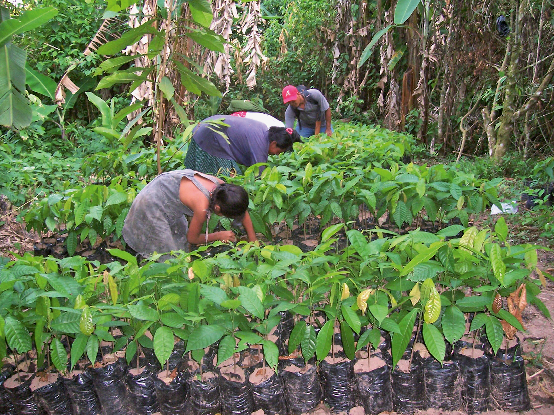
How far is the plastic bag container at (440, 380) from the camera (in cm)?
183.0
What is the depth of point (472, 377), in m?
1.670
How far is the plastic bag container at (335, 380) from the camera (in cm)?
172.0
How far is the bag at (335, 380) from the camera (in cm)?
172.0
